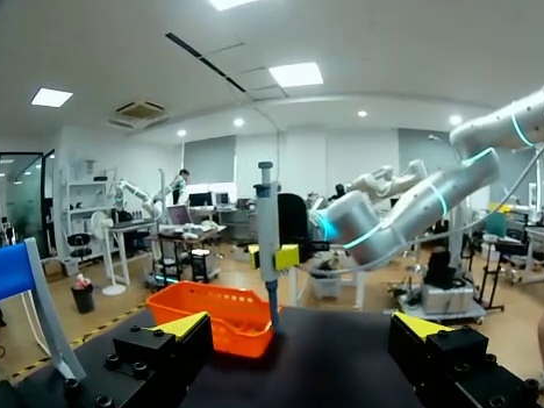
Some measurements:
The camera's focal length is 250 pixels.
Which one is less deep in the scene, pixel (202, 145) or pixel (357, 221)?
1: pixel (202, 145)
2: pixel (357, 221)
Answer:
2: pixel (357, 221)
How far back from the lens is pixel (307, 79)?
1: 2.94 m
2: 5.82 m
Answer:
1: 2.94 m
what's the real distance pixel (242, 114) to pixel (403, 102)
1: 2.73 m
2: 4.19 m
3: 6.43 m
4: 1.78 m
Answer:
1: 2.73 m
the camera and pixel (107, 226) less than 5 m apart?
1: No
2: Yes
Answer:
2: Yes
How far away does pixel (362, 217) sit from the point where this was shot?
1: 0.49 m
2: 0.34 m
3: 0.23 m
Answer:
1: 0.49 m
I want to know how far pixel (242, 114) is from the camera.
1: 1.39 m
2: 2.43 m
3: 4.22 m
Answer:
3: 4.22 m
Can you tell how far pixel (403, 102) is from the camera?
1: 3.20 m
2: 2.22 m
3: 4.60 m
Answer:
1: 3.20 m
